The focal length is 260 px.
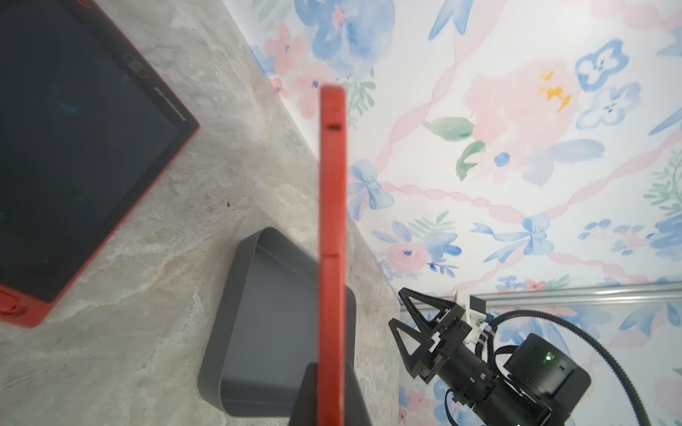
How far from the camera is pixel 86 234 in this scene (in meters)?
0.187

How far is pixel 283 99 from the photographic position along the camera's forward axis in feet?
1.595

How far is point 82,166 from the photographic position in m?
0.194

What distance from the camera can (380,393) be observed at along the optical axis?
1.977ft

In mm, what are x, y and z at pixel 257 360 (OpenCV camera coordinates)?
(-102, 168, 305)

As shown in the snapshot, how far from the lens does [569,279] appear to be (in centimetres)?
72.3

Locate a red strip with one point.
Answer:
(333,209)

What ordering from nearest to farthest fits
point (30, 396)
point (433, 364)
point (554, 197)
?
point (30, 396) → point (433, 364) → point (554, 197)

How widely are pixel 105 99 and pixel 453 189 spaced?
0.581 metres

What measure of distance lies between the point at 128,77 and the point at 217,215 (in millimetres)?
146

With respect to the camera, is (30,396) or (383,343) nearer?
(30,396)

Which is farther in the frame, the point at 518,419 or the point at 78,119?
the point at 518,419

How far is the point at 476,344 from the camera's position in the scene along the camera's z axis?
37.7 centimetres

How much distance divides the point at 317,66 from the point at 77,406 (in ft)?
1.569

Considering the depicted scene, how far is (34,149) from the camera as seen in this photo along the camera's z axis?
17.3cm

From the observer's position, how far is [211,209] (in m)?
0.293

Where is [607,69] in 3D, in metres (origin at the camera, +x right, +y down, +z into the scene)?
(0.388, -0.195, 0.412)

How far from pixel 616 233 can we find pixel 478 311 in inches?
17.78
